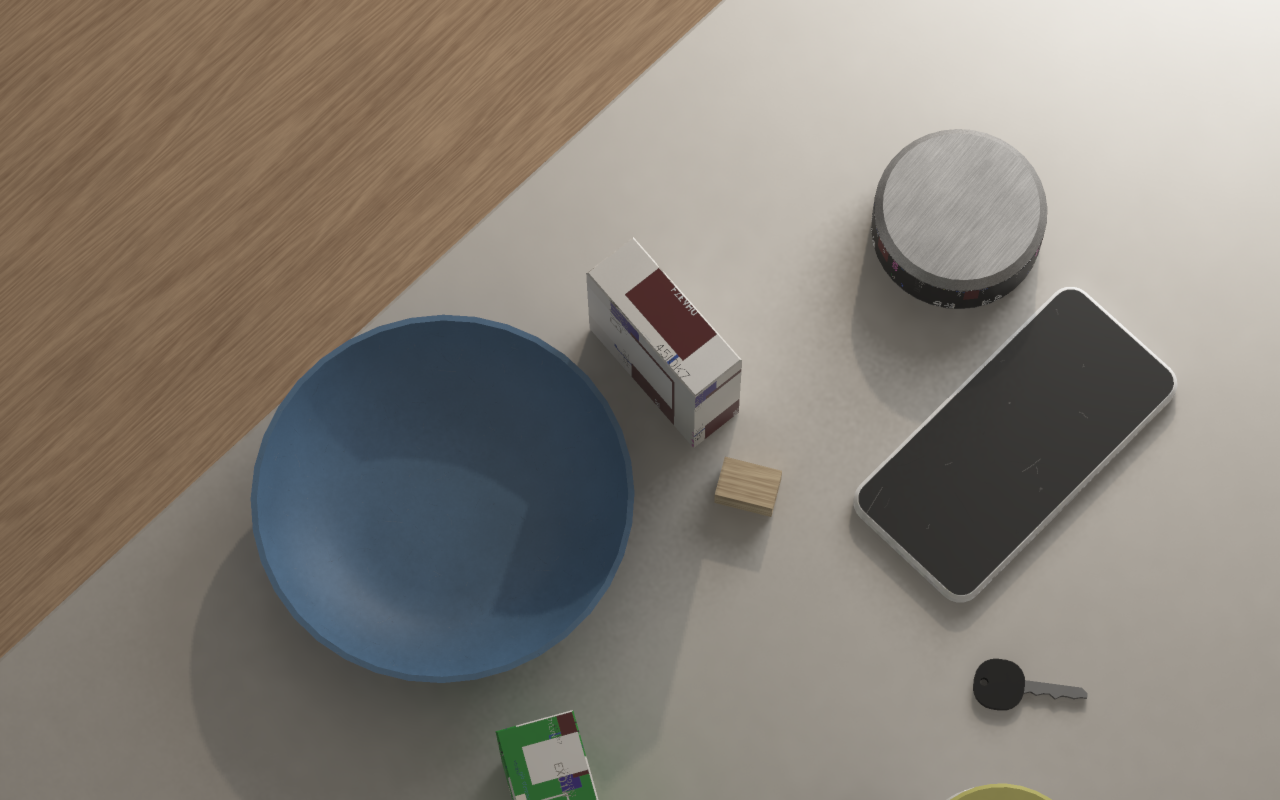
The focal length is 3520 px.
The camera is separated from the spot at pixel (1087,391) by 1.72 meters.
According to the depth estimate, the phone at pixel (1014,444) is 1.71 meters from the camera.
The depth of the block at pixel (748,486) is 1.70 meters.
